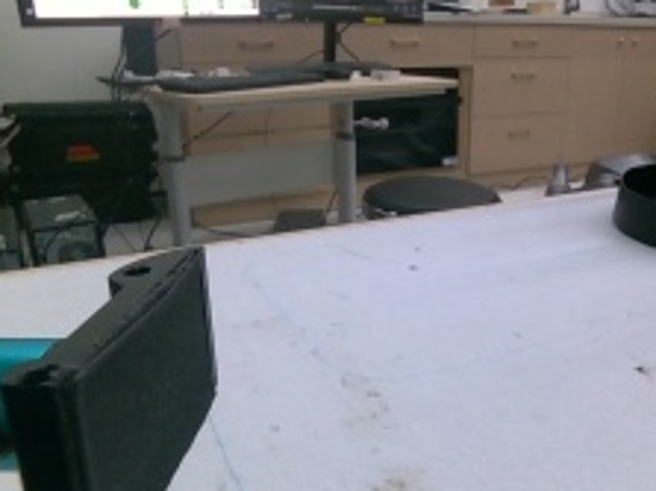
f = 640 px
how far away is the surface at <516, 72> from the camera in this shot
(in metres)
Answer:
3.02
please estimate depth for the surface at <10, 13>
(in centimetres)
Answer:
282
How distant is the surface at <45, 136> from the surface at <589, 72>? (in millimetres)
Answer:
2540
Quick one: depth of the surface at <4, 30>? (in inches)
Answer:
112
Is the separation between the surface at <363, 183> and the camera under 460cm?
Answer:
Yes
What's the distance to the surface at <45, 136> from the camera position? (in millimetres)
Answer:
2587
